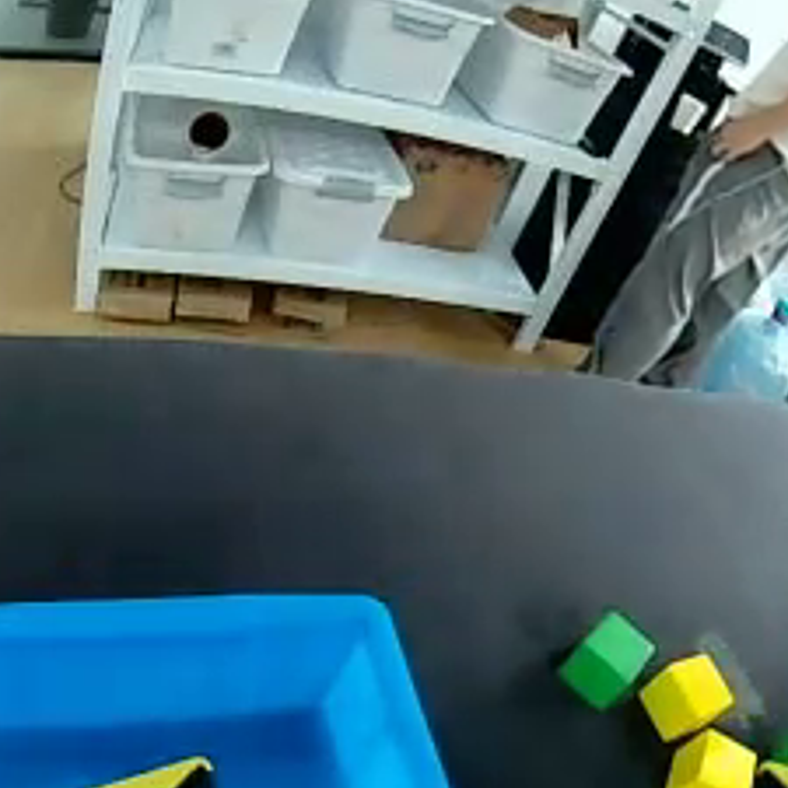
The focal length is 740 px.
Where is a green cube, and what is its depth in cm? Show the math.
Location: (614, 649)
Edge pixels: (577, 693), (639, 631)
Apparent size = √((639 - 577)² + (693 - 631)²) = 88 px
Physical size ≈ 4.2 cm
Depth = focal length × physical size / apparent size = 740 × 4.2 / 88 = 35.3 cm
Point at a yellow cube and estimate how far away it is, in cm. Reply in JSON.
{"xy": [684, 698], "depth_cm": 33.9}
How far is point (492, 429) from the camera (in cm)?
45.8
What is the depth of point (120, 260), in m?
1.332
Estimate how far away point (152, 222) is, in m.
1.318
